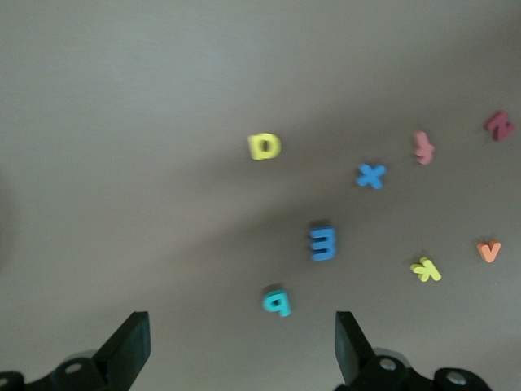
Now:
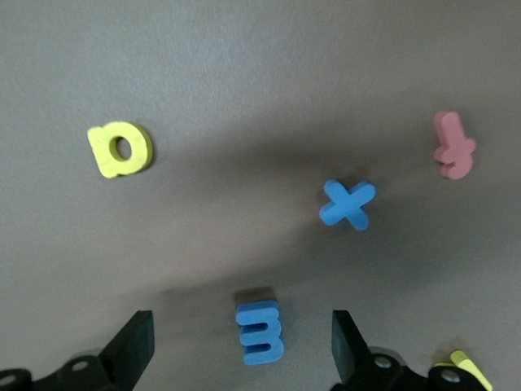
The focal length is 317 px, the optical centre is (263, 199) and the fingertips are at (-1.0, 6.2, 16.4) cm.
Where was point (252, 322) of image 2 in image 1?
[319, 236]
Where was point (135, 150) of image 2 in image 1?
[272, 147]
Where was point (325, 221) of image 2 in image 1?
[359, 184]
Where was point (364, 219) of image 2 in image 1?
[379, 184]
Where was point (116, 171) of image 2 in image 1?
[260, 157]
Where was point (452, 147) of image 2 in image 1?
[422, 148]
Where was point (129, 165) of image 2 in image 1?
[269, 154]
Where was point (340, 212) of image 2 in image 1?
[367, 179]
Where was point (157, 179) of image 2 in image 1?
[281, 160]
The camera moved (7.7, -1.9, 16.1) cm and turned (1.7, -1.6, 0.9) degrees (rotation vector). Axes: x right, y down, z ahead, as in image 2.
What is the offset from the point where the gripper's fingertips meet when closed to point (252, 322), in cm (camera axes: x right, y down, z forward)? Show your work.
Same point in image 1: (319, 236)
Lens distortion: small
Corrected for the turn = (319, 236) rotated by (-1.7, 1.6, -0.9) degrees = (329, 245)
Parallax in x = 329 - 252 = 77 px
Pixels from centre = 329 - 263 = 66 px
Depth = (focal length × move right - pixels from centre × move ahead) / parallax = (317 × 7.7 - 66 × 16.1) / 77 = (2440.9 - 1062.6) / 77 = 1378.3 / 77 = 17.9 cm
Right of the camera = (x - centre x) × depth / focal length = (252 - 263) × 17.9 / 317 = -0.6 cm
Down from the camera = (y - centre y) × depth / focal length = (322 - 199) × 17.9 / 317 = 6.9 cm
Offset = (right, down, depth) - fingertips = (-0.6, 6.9, 17.9) - (-1.0, 6.2, 16.4) = (0.4, 0.7, 1.5) cm
Between the fingers? maybe
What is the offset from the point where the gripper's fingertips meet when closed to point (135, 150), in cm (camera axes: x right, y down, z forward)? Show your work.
Same point in image 1: (272, 147)
Lens distortion: small
Corrected for the turn = (272, 147) rotated by (-1.7, 1.6, -0.9) degrees = (280, 156)
Parallax in x = 280 - 135 = 145 px
Pixels from centre = 280 - 263 = 17 px
Depth = (focal length × move right - pixels from centre × move ahead) / parallax = (317 × 7.7 - 17 × 16.1) / 145 = (2440.9 - 273.7) / 145 = 2167.2 / 145 = 14.9 cm
Right of the camera = (x - centre x) × depth / focal length = (135 - 263) × 14.9 / 317 = -6.0 cm
Down from the camera = (y - centre y) × depth / focal length = (150 - 199) × 14.9 / 317 = -2.3 cm
Offset = (right, down, depth) - fingertips = (-6.0, -2.3, 14.9) - (-1.0, 6.2, 16.4) = (-5.0, -8.5, -1.5) cm
Between the fingers? no
